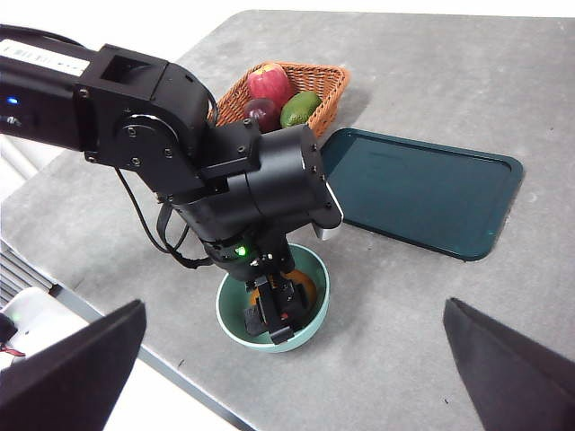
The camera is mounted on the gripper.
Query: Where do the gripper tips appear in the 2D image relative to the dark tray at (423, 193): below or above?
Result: below
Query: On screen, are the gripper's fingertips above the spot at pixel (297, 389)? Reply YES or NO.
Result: YES
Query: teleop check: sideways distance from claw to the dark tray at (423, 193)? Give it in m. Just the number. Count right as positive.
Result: +0.162
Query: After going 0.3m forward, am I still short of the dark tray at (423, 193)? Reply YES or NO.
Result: YES
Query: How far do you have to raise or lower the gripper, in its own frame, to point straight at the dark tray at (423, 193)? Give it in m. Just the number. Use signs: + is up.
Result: -0.088
